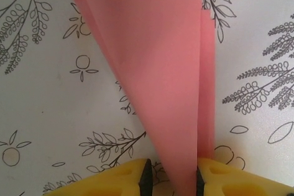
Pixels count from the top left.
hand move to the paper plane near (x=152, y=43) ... Left 7 millimeters / up 47 millimeters / forward 13 millimeters.
